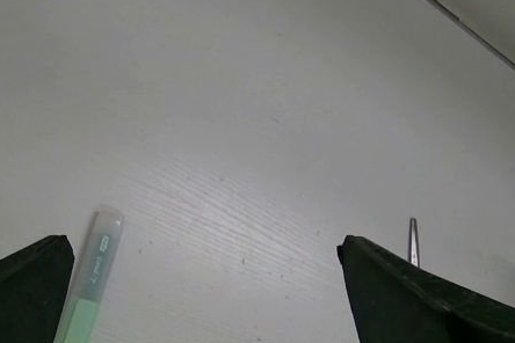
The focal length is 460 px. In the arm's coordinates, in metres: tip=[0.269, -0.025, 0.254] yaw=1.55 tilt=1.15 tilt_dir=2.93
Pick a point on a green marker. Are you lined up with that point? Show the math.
Green marker: at (89, 281)
Where the gripper would land if it went straight down: (100, 276)
Gap right in the image ≈ -0.008 m
Gap up in the image ≈ -0.004 m
Image right, in the arm's axes = (cos(yaw), sin(yaw)) = (cos(1.55), sin(1.55)) = (0.021, 1.000)
Image up, in the arm's axes = (-sin(yaw), cos(yaw)) = (-1.000, 0.021)
Move = gap right × image right + gap up × image up = -0.008 × (0.021, 1.000) + (-0.004) × (-1.000, 0.021) = (0.004, -0.008) m
Target = tip + move = (0.269, -0.025) + (0.004, -0.008) = (0.273, -0.033) m
Length of the move = √(0.004² + (-0.008)²) = 0.009 m
Lined up (within 0.02 m)? 0.009 < 0.02, so yes
